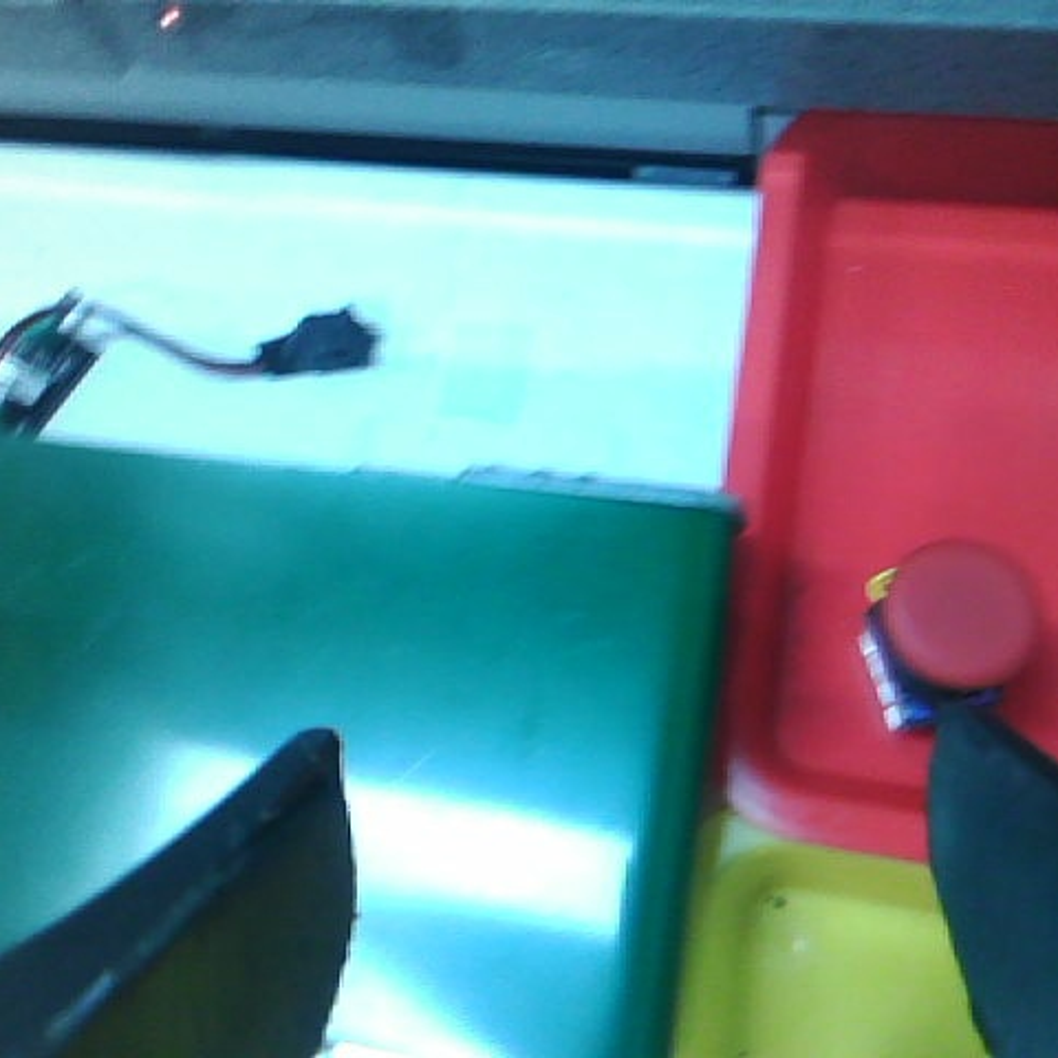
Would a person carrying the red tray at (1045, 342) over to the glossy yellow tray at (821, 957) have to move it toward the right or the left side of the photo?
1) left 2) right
1
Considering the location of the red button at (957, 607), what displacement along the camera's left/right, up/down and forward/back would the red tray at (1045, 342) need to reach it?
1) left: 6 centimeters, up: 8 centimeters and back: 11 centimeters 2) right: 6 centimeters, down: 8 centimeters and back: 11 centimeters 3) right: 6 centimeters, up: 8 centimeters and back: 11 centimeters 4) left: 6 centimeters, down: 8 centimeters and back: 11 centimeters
4
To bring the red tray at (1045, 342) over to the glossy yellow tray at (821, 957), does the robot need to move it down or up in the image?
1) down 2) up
1
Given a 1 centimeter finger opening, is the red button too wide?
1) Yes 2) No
1
